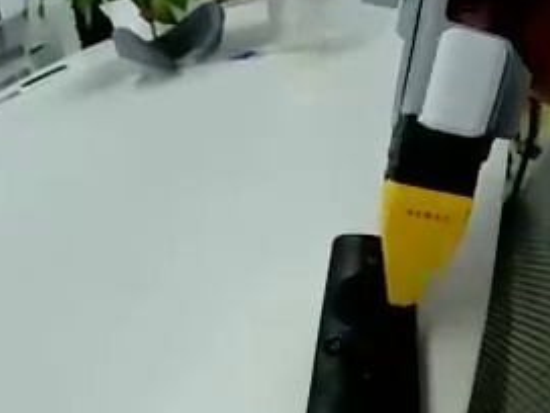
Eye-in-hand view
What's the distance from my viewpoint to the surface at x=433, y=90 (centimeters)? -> 11.1 cm.
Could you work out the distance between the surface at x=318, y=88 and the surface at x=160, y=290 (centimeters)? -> 30.3 cm.
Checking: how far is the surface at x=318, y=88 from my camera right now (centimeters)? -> 44.0 cm.
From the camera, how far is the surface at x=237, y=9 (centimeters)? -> 103.3 cm.
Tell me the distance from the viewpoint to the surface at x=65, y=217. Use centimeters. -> 29.0 cm.
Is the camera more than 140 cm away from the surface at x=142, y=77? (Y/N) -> N.
